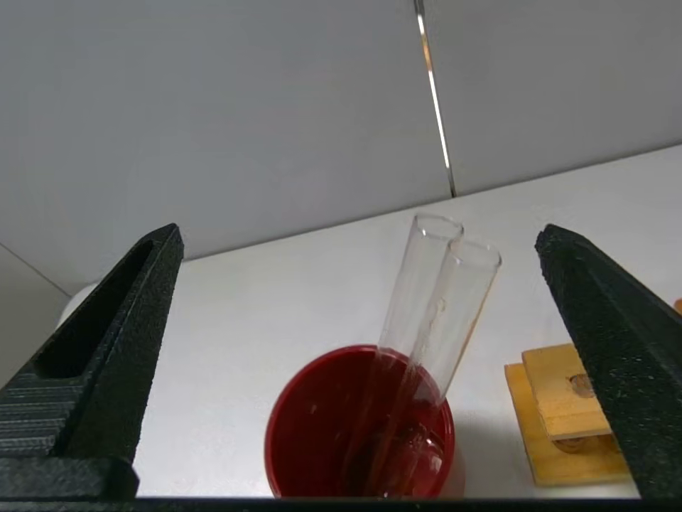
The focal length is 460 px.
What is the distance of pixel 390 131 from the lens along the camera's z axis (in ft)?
1.112

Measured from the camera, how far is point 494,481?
9.82 inches

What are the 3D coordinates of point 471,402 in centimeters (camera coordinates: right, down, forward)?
(7.8, 8.8, 28.0)

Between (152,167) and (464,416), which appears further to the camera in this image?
(152,167)

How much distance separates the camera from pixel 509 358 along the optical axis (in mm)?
291

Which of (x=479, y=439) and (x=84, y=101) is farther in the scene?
(x=84, y=101)

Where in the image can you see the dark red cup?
[362, 420]

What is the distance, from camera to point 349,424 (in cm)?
25.5

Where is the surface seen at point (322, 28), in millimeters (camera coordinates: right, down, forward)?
(-12, -141, 282)

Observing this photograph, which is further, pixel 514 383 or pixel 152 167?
pixel 152 167

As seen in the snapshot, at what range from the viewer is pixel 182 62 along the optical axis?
0.297 m

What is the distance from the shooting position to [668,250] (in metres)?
0.305

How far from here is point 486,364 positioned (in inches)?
11.53

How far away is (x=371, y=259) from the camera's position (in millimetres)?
379

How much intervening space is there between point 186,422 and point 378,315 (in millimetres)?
161

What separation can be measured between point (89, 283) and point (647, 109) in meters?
0.524

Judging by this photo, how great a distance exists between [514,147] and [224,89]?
0.219m

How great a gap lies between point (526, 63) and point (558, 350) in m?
0.198
